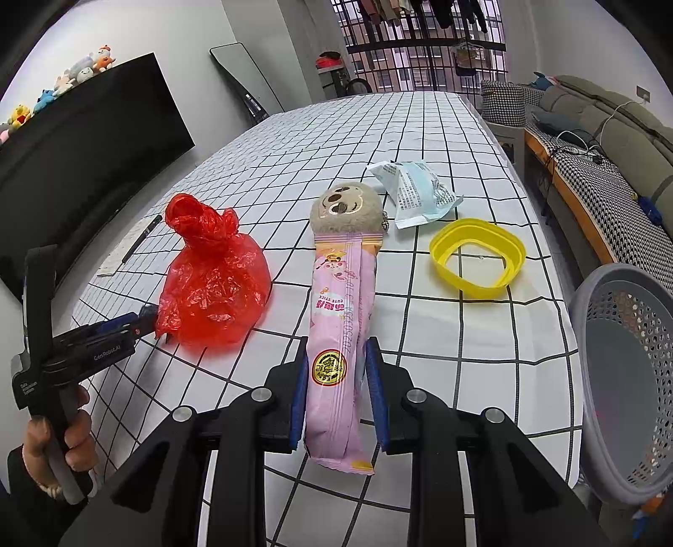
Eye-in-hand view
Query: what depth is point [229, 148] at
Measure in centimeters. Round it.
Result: Approximately 72 centimeters.
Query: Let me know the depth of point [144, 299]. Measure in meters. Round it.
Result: About 0.27 meters from the camera.
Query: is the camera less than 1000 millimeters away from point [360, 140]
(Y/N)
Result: Y.
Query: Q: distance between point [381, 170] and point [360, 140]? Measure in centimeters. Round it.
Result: My estimate is 22 centimeters.
